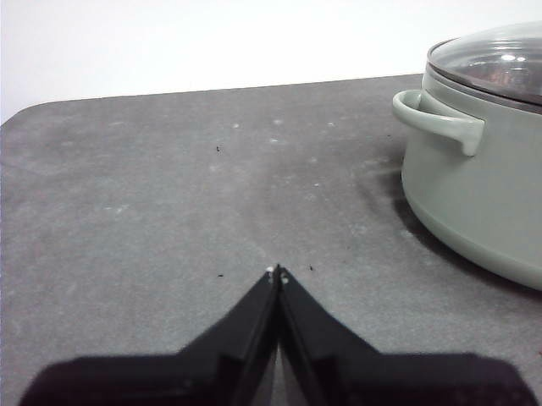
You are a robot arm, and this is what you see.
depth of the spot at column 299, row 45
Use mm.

725 millimeters

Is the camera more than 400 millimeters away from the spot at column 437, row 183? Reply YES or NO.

NO

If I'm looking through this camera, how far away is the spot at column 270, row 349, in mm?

114 millimeters

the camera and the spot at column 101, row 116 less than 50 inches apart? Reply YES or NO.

YES

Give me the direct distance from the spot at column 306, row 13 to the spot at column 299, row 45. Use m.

0.054 meters

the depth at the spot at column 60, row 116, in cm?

64.3 centimeters

